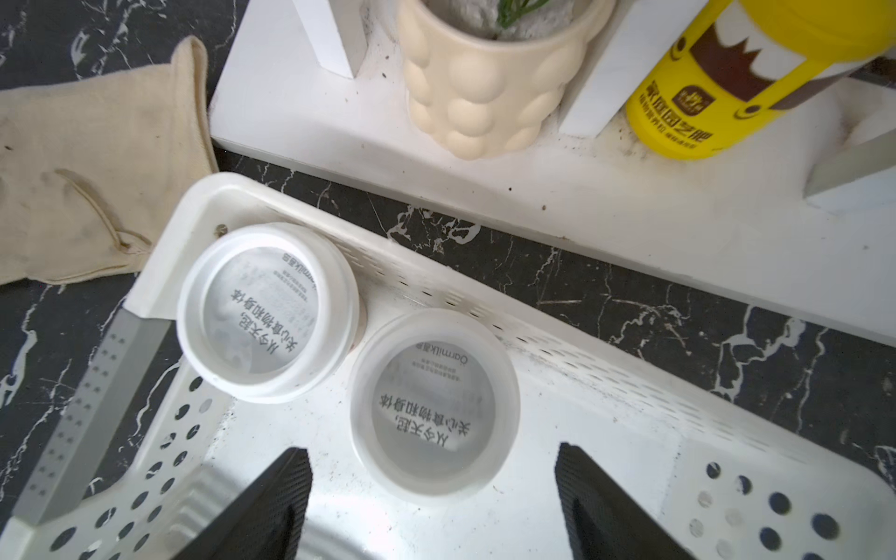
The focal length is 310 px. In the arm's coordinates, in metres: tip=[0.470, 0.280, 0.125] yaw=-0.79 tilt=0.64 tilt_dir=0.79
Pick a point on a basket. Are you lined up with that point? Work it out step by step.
Basket: at (745, 491)
Spot straight below the gripper: (436, 441)
Error right in the picture ≈ 0.147 m
Error up in the picture ≈ -0.029 m
Picture right, in the arm's axes = (cos(yaw), sin(yaw)) = (cos(-0.79), sin(-0.79)) = (0.704, -0.710)
Picture up, in the arm's axes = (-sin(yaw), cos(yaw)) = (0.710, 0.704)
Move = error right * picture right + error up * picture up = 0.147 * (0.704, -0.710) + (-0.029) * (0.710, 0.704) = (0.083, -0.125) m
New position = tip + move = (0.470, 0.280) + (0.083, -0.125) = (0.553, 0.155) m
Distance to move = sqrt(0.083^2 + (-0.125)^2) = 0.150 m
Lined up (within 0.02 m)? 0.150 >= 0.02, so no
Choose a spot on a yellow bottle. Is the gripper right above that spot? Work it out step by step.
Yellow bottle: at (757, 55)
Spot straight below the gripper: (436, 441)
Error right in the picture ≈ 0.129 m
Error up in the picture ≈ 0.142 m
Picture right, in the arm's axes = (cos(yaw), sin(yaw)) = (cos(-0.79), sin(-0.79)) = (0.704, -0.710)
Picture up, in the arm's axes = (-sin(yaw), cos(yaw)) = (0.710, 0.704)
Move = error right * picture right + error up * picture up = 0.129 * (0.704, -0.710) + 0.142 * (0.710, 0.704) = (0.192, 0.008) m
New position = tip + move = (0.470, 0.280) + (0.192, 0.008) = (0.662, 0.288) m
Distance to move = sqrt(0.192^2 + 0.008^2) = 0.192 m
Lined up (within 0.02 m)? 0.192 >= 0.02, so no
